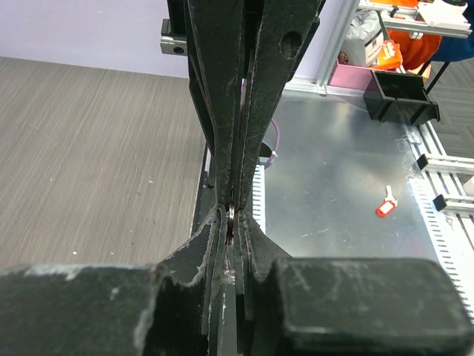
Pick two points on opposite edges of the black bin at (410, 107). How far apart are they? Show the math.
Real size ~ 13.6 cm
Opposite edges: (400, 123), (404, 74)
Apparent size = sqrt((404 - 400)**2 + (123 - 74)**2) = 49 px
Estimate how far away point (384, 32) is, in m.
0.776
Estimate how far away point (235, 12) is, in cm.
9.8
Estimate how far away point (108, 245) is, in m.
0.502
